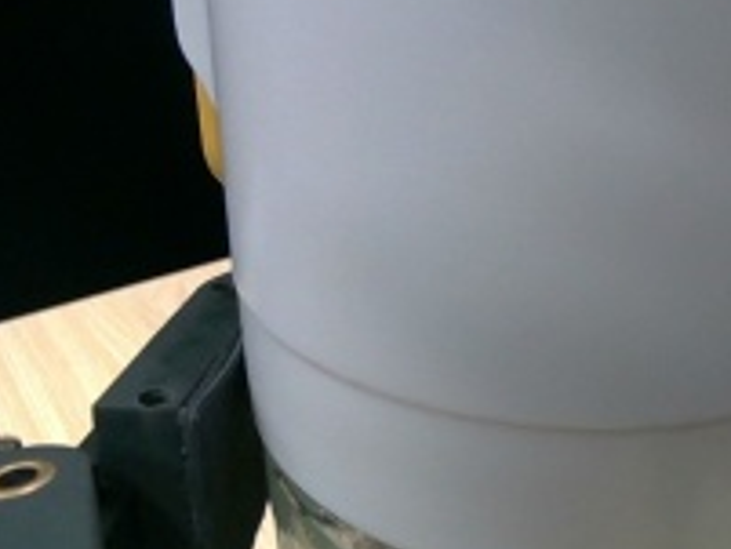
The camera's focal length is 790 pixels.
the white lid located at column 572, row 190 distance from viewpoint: 0.05 m
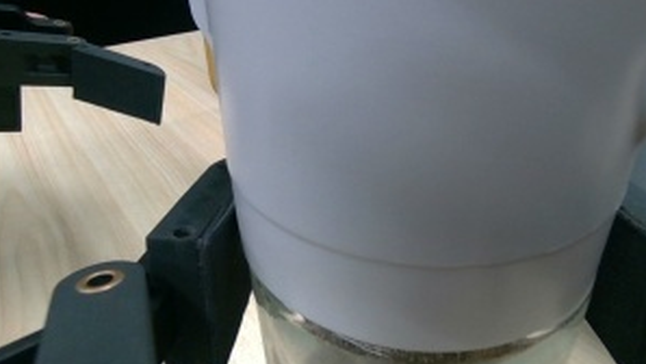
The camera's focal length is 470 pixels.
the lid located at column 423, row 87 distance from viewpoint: 0.05 m
